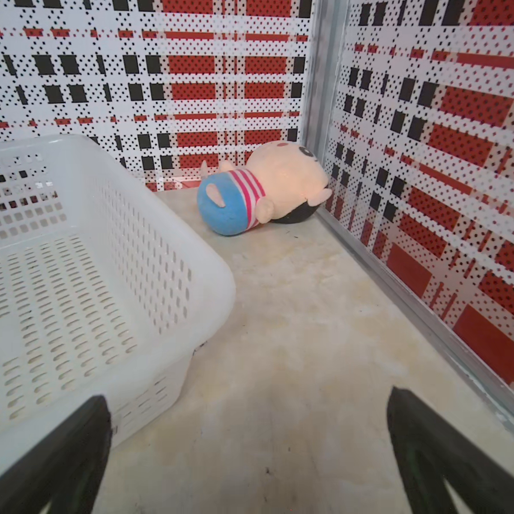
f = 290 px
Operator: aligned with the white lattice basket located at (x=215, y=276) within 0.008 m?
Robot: no
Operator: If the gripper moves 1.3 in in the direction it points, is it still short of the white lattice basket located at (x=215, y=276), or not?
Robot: yes
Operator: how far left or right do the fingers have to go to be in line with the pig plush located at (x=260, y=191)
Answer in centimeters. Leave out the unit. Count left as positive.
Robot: -1.3
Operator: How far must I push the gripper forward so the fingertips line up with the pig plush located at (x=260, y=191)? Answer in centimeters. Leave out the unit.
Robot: 28.6
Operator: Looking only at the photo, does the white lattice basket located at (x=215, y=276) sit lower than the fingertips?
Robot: no
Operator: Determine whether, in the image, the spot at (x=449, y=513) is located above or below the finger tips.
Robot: below
